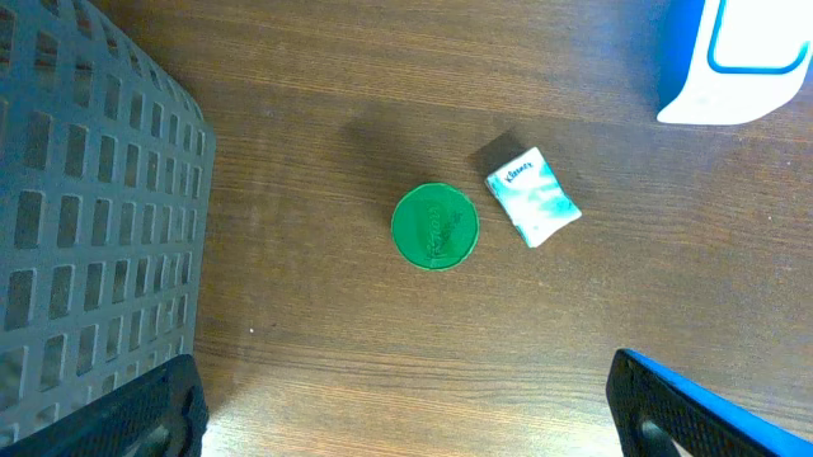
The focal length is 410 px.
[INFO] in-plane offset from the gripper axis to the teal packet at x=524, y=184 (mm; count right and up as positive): 102, -51
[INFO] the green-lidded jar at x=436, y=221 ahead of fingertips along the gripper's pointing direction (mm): 211
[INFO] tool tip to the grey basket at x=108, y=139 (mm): 244
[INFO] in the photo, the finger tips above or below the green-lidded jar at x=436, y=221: below
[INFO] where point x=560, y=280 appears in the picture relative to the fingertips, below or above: above
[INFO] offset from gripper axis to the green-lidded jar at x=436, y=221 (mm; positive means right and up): 22, -59
